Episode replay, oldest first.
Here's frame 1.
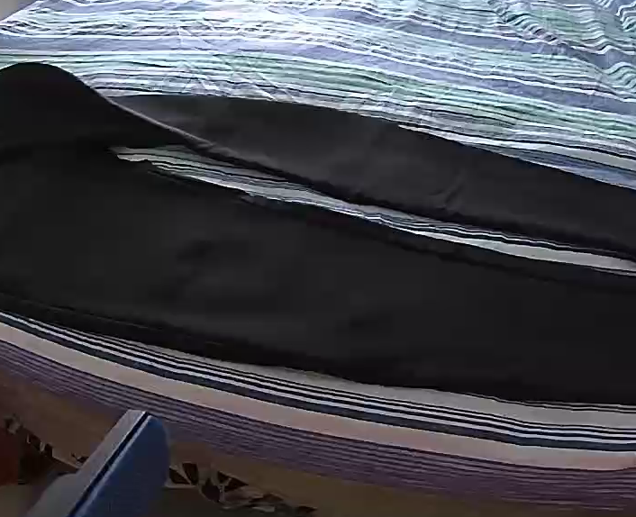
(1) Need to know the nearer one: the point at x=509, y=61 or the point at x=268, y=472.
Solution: point at x=268, y=472
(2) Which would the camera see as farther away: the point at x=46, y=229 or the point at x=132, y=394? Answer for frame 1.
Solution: point at x=46, y=229
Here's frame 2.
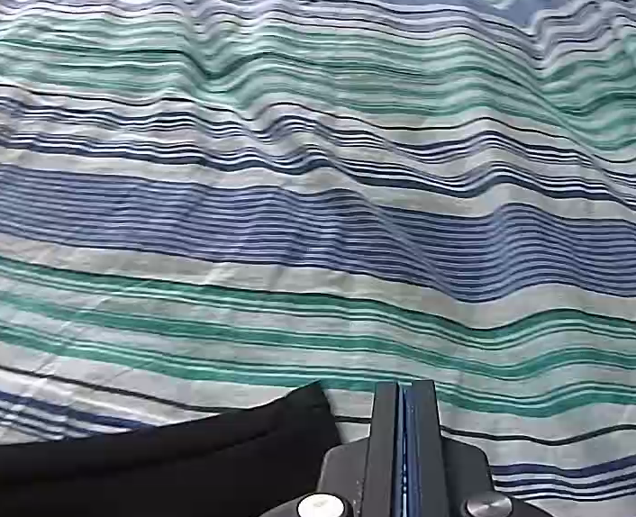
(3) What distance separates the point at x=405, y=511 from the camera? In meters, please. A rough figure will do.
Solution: 0.08
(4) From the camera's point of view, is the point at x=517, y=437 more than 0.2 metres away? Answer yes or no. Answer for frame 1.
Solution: Yes
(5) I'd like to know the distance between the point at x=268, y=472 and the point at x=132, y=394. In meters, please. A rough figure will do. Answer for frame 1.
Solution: 0.13
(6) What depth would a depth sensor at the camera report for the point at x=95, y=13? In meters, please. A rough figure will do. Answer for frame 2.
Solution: 0.43
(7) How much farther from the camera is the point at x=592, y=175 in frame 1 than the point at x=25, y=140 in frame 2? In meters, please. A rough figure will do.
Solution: 0.31
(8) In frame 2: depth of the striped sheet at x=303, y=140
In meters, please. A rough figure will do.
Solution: 0.33
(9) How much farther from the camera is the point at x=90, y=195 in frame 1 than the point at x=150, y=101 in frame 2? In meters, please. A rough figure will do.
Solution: 0.23
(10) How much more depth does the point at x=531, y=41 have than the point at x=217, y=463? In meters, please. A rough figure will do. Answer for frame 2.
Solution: 0.25
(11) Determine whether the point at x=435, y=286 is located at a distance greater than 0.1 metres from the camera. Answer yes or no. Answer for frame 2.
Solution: Yes
